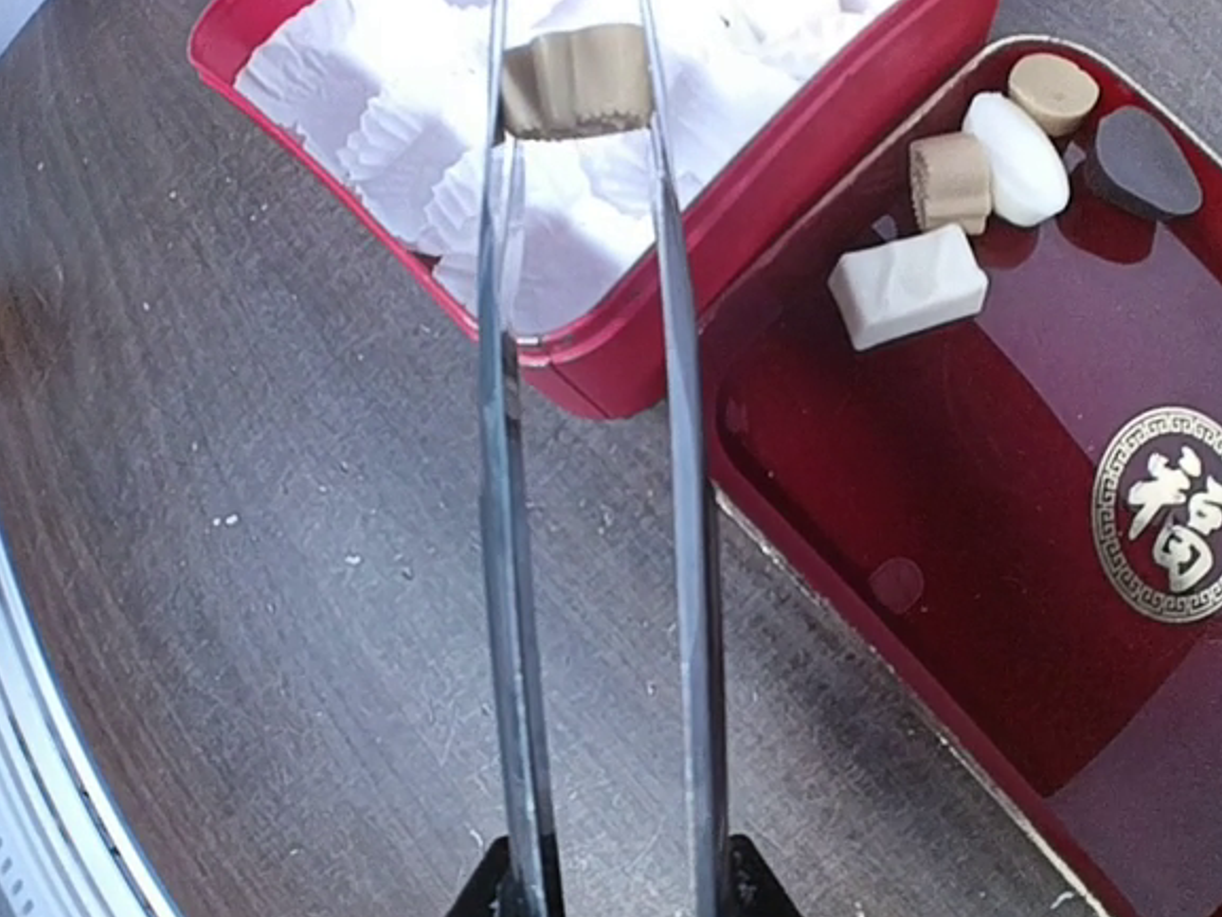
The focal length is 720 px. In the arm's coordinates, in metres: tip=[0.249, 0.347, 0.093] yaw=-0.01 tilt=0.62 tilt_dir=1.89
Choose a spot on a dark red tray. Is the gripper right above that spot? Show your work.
Dark red tray: at (920, 475)
Where the gripper would land: (696, 754)
Gap right in the picture ≈ 0.057 m
Gap up in the picture ≈ 0.067 m
Picture right, in the arm's axes = (cos(yaw), sin(yaw)) = (cos(-0.01), sin(-0.01)) = (1.000, -0.010)
Picture up, in the arm's axes = (-sin(yaw), cos(yaw)) = (0.010, 1.000)
Move = gap right × picture right + gap up × picture up = 0.057 × (1.000, -0.010) + 0.067 × (0.010, 1.000) = (0.058, 0.066) m
Target = tip + move = (0.249, 0.347) + (0.058, 0.066) = (0.307, 0.413) m
Length of the move = √(0.058² + 0.066²) = 0.088 m
Lined up (within 0.02 m)? 0.088 ≥ 0.02, so no
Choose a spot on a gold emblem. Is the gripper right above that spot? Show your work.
Gold emblem: at (1174, 498)
Where the gripper would land: (696, 754)
Gap right in the picture ≈ 0.129 m
Gap up in the picture ≈ 0.056 m
Picture right, in the arm's axes = (cos(yaw), sin(yaw)) = (cos(-0.01), sin(-0.01)) = (1.000, -0.010)
Picture up, in the arm's axes = (-sin(yaw), cos(yaw)) = (0.010, 1.000)
Move = gap right × picture right + gap up × picture up = 0.129 × (1.000, -0.010) + 0.056 × (0.010, 1.000) = (0.130, 0.055) m
Target = tip + move = (0.249, 0.347) + (0.130, 0.055) = (0.379, 0.402) m
Length of the move = √(0.130² + 0.055²) = 0.141 m
Lined up (within 0.02 m)? 0.141 ≥ 0.02, so no
